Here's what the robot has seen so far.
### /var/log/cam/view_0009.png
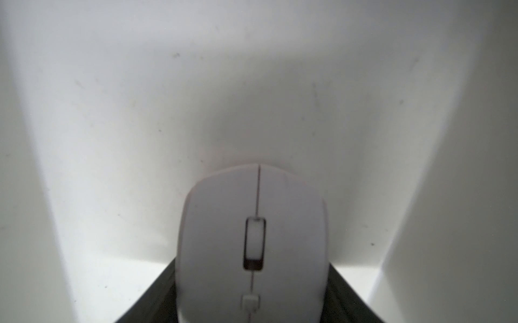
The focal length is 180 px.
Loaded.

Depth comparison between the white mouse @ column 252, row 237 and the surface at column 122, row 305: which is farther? The surface at column 122, row 305.
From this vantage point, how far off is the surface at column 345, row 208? 8.0 cm.
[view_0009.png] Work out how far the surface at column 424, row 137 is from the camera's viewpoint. 6.9 cm.
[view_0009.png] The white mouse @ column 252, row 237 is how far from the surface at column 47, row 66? 9.1 cm.
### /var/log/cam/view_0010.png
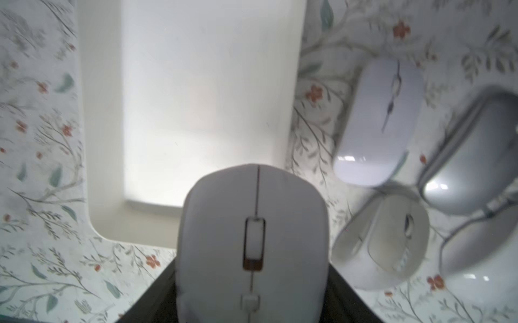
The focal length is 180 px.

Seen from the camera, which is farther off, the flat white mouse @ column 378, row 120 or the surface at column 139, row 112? The surface at column 139, row 112.
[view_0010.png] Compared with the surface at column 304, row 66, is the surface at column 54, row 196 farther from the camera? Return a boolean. True
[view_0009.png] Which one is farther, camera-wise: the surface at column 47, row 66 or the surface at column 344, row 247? The surface at column 344, row 247.
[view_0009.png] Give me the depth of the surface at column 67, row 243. 8.6 cm.
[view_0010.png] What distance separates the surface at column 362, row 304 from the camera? 6.8 cm.
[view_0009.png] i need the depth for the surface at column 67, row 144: 7.1 cm.
